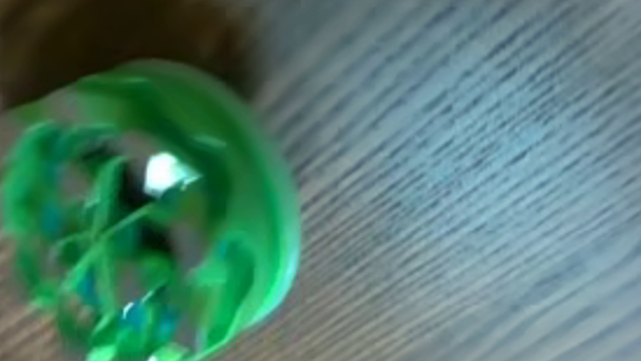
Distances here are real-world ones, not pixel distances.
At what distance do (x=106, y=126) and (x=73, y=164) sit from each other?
0.012 m

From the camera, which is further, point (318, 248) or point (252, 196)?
point (318, 248)

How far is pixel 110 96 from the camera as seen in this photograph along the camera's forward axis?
0.114 meters

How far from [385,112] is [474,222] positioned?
0.112ft

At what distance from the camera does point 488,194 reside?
0.158 metres

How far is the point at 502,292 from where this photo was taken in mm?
174

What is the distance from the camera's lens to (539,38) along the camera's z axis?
0.136 m

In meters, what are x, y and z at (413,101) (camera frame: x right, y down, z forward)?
(0.018, -0.015, 0.144)

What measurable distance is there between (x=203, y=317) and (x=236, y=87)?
47 mm

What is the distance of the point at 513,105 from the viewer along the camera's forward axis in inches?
5.70

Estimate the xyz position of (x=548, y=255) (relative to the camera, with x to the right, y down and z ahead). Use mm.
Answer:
(50, 16, 168)

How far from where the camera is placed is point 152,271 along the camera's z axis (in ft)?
0.382

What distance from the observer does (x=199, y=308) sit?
4.50 inches

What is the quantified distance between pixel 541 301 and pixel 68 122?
11.4 cm

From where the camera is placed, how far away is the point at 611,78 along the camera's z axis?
0.465 ft

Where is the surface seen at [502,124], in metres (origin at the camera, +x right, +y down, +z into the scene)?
(0.035, -0.011, 0.147)

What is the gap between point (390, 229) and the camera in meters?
0.163

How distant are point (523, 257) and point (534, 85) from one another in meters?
0.044

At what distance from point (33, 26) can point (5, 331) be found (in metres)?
0.082
